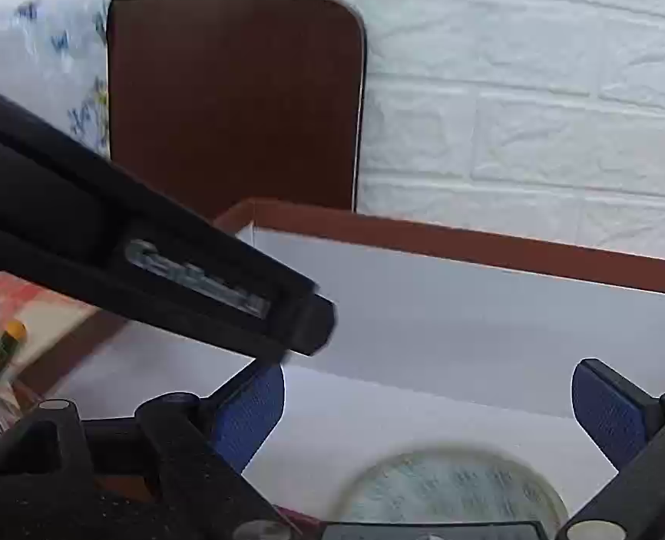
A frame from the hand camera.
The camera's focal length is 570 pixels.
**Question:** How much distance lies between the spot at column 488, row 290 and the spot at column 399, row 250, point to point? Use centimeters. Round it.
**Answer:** Just about 5 centimeters.

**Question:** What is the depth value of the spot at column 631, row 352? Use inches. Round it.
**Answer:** Close to 10 inches.

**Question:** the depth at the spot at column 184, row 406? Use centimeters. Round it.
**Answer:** It's roughly 10 centimeters from the lens.

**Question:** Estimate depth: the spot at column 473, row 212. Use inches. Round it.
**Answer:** Depth: 17 inches.

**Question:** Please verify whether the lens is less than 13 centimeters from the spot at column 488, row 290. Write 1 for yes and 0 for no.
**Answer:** 0

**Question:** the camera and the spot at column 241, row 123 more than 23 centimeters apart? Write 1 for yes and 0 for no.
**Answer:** 1

